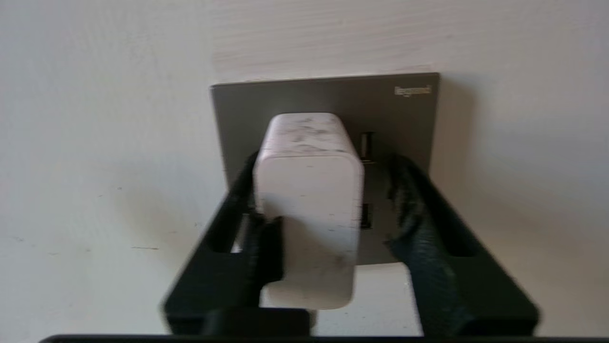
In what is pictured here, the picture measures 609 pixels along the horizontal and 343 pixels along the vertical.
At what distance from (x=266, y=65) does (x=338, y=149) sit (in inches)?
2.22

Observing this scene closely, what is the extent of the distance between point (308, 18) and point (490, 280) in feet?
0.351

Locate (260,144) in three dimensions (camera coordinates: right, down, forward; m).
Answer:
(-0.020, -0.014, 0.134)

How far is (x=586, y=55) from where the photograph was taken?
12.2cm

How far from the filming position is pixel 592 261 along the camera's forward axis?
0.531 ft

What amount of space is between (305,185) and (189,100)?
0.073 metres

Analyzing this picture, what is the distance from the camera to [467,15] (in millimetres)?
118

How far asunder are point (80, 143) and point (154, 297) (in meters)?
0.097

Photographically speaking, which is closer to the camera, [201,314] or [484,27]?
[201,314]

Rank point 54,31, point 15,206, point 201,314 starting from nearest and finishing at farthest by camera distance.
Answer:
1. point 201,314
2. point 54,31
3. point 15,206

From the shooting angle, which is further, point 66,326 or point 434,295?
point 66,326

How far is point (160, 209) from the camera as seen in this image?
15.7cm

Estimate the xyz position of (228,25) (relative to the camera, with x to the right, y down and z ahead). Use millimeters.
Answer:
(-31, -60, 122)

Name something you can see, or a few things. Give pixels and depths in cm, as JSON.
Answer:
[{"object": "dark grey wall socket", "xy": [332, 95], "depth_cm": 12.5}, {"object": "white adapter", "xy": [309, 200], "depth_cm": 9.8}]

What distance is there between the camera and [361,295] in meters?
0.179

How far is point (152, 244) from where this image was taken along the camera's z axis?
16.7cm

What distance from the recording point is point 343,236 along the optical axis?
104 millimetres

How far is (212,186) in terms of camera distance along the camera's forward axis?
0.151m
